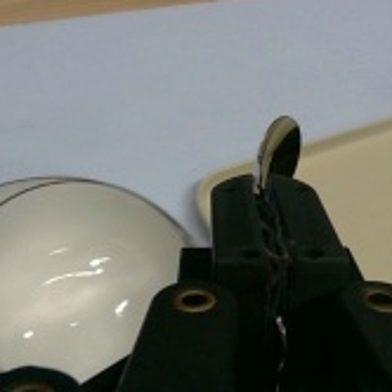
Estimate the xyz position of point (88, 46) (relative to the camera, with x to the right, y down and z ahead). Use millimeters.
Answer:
(-95, -133, 461)

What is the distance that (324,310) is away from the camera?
0.266 ft

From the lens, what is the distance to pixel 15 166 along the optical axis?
0.361 m

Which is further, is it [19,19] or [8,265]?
[19,19]

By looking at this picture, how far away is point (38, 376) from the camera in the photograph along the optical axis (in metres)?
0.062

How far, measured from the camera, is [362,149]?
0.449 metres

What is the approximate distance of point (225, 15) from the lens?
54.1 cm

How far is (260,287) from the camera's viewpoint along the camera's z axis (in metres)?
0.082

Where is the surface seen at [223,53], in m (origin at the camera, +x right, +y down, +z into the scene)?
(0.027, -0.138, 0.497)

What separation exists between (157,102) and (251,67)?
0.371 feet

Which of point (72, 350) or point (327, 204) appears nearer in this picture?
point (72, 350)

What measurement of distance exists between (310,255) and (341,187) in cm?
34.4

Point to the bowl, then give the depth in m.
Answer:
(64,274), 0.272 m

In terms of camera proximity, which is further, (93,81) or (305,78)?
(305,78)

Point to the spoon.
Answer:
[277,145]

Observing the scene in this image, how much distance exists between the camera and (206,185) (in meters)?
0.377

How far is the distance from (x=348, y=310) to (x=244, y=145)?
35.7 cm

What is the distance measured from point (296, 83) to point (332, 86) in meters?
0.039

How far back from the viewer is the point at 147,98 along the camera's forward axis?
43.4 cm
